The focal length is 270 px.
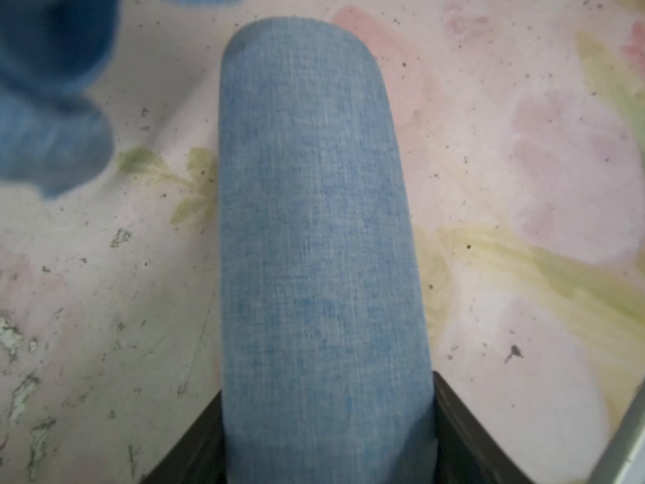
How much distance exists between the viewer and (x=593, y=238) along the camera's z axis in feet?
0.364

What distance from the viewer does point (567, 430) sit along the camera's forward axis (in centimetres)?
10.1

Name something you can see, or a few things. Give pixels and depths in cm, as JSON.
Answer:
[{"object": "blue eyeglass case", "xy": [312, 218], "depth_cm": 8.0}]

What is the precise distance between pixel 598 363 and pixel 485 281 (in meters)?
0.052

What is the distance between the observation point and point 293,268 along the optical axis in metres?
0.077

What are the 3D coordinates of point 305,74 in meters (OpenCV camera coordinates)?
(-0.006, -0.053, 0.091)

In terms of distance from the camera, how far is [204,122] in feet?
0.425

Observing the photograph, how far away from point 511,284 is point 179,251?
143mm

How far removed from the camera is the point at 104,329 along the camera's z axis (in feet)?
0.389

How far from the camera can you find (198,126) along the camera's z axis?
0.130m

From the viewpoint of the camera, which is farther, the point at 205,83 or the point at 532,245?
the point at 205,83

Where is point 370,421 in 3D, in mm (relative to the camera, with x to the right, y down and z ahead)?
(13, 45, 73)

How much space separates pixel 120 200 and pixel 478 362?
167mm

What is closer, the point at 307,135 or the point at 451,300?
the point at 307,135

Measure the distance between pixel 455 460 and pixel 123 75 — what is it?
200mm

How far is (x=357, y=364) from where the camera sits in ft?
0.245

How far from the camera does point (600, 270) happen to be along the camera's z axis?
4.28 inches
